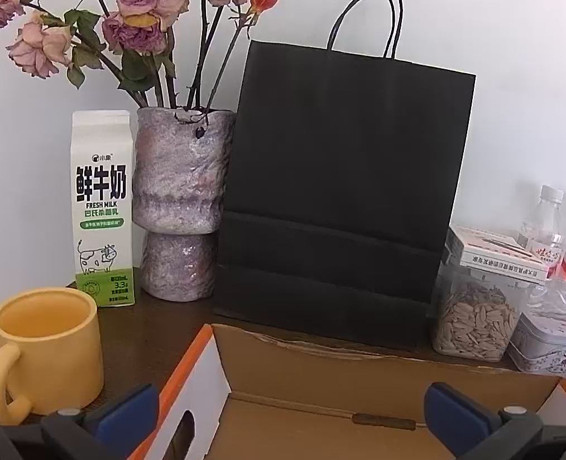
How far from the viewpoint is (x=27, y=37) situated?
33.4 cm

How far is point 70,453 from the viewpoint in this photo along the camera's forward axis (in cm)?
6.8

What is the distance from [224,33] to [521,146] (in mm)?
431

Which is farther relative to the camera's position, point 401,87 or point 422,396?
point 401,87

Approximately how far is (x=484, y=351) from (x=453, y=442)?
407mm

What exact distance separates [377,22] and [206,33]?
0.232 m

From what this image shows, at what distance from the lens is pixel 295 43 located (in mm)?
521

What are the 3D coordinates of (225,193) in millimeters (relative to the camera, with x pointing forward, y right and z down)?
(473, -66, -42)

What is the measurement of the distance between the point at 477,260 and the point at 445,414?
300 millimetres

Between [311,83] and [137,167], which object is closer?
[311,83]

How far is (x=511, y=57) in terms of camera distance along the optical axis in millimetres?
475

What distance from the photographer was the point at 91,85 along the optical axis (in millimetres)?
580

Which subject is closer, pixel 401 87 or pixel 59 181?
pixel 401 87

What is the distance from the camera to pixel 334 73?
429 millimetres

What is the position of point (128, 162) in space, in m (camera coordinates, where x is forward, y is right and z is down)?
(0.442, -0.172, -0.078)

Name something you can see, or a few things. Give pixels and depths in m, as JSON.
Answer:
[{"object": "seed jar", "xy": [476, 324], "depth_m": 0.443}, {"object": "tin", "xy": [552, 346], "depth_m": 0.416}, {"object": "milk carton", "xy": [104, 207], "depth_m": 0.441}, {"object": "black paper bag", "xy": [340, 190], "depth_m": 0.450}, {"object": "yellow mug", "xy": [47, 346], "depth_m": 0.263}, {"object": "open cardboard box", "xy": [379, 369], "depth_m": 0.319}]

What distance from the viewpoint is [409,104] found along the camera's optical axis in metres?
0.416

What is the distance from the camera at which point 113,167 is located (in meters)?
0.436
